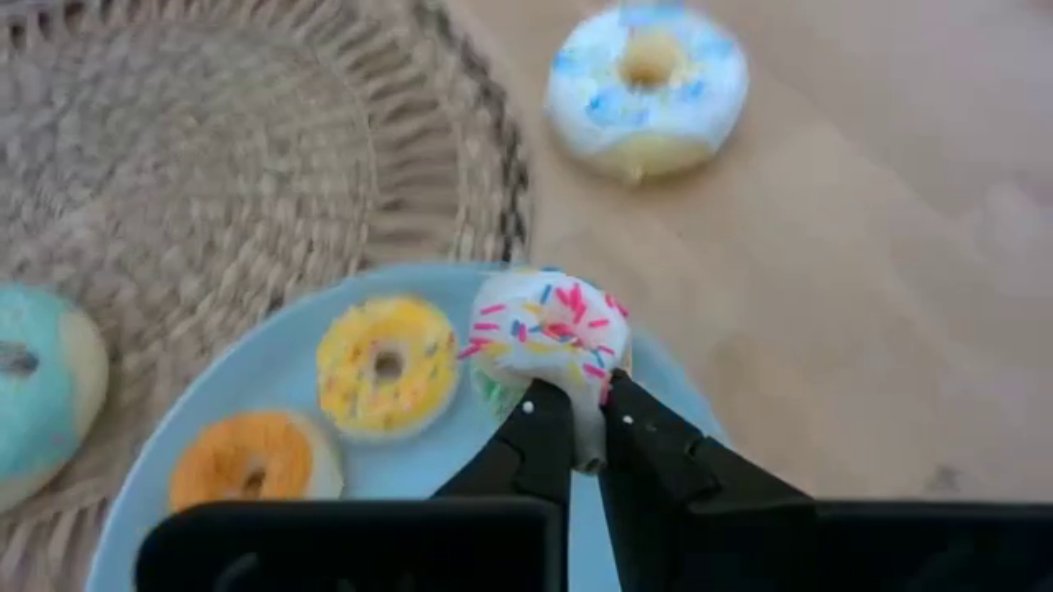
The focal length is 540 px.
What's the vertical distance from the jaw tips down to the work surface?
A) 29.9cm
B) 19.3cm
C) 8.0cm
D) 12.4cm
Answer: C
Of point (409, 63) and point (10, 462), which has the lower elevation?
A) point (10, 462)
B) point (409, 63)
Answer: B
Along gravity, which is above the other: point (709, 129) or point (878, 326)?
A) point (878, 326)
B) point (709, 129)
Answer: B
